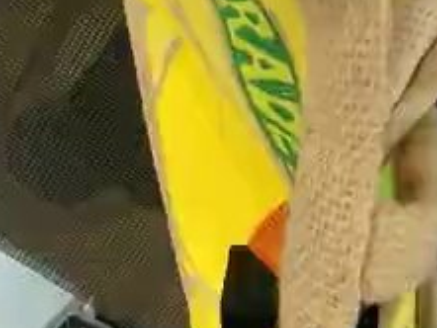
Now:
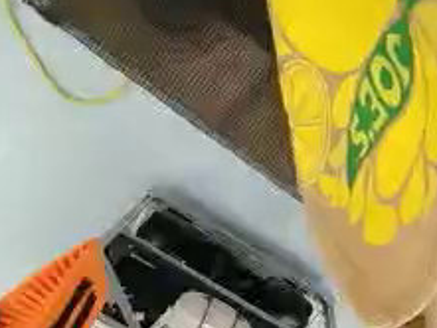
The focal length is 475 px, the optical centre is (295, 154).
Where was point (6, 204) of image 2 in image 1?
out of view
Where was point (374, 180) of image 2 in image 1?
out of view
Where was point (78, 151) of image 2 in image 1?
hidden
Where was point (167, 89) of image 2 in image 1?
[51, 266]
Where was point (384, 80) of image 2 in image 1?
out of view
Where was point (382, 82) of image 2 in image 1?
out of view
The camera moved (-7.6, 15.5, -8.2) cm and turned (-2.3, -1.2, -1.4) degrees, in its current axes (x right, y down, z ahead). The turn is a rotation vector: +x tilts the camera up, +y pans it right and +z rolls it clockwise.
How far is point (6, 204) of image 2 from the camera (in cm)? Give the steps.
Match in image 1: out of view, so can't triangulate
Estimated depth ≈ 125.9 cm
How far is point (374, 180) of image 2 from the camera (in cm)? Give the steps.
Match in image 1: out of view, so can't triangulate
Estimated depth ≈ 34.9 cm
